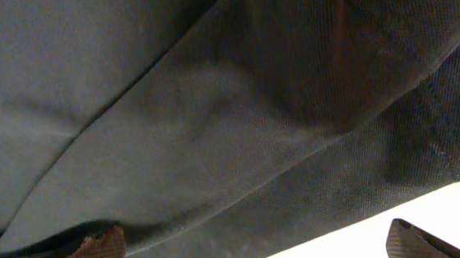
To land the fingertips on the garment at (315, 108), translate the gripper 28 mm to the right, 36 mm up and 46 mm forward.
